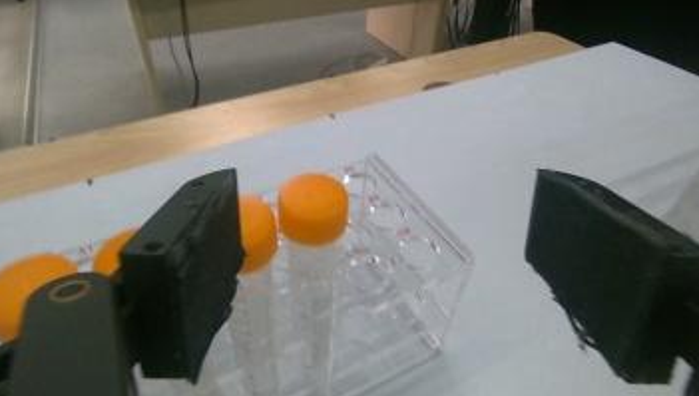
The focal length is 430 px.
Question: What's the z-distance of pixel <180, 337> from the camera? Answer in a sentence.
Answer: The depth of pixel <180, 337> is 0.2 feet.

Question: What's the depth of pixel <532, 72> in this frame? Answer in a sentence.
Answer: Pixel <532, 72> appears at a camera distance of 1.5 feet.

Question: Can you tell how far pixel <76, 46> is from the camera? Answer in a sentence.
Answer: The camera depth at pixel <76, 46> is 6.8 feet.

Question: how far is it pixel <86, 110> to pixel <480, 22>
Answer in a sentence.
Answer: In the real scene, pixel <86, 110> and pixel <480, 22> are separated by 4.9 feet, point to point.

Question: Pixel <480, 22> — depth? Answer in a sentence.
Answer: The camera depth at pixel <480, 22> is 4.8 feet.

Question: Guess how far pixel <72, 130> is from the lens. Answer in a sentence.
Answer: The image puts pixel <72, 130> at a depth of 5.0 feet.

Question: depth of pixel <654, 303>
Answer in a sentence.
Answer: The range from the camera to pixel <654, 303> is 0.2 feet.

